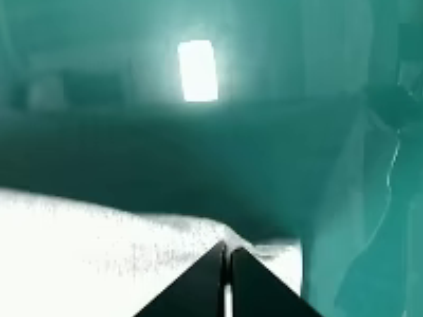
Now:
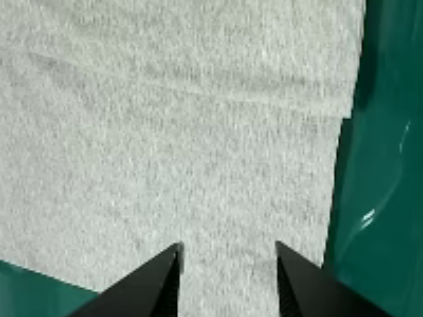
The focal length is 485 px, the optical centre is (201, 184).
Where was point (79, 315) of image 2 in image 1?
on the gripper
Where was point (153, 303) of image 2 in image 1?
on the gripper
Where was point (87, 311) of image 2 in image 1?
on the gripper
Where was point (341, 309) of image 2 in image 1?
on the gripper
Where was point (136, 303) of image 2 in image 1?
on the gripper
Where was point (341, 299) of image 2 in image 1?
on the gripper
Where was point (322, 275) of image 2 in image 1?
on the gripper
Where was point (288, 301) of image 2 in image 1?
on the gripper
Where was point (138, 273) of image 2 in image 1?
on the gripper
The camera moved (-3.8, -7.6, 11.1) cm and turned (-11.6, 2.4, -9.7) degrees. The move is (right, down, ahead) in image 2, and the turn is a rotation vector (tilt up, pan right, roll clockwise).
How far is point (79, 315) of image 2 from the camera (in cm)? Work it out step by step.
Match in image 1: it moves with the camera, so can't triangulate
Depth by eye: about 11.1 cm
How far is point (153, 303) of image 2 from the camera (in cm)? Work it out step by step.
Match in image 1: it moves with the camera, so can't triangulate
Depth by eye: about 12.2 cm
